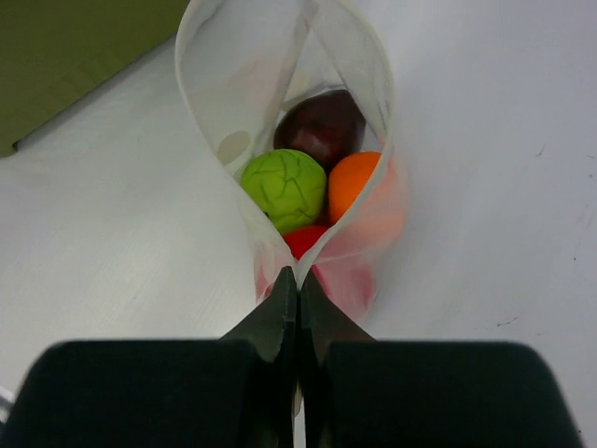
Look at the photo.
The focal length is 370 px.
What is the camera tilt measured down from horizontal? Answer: 80 degrees
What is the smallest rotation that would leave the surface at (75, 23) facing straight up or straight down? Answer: 83 degrees
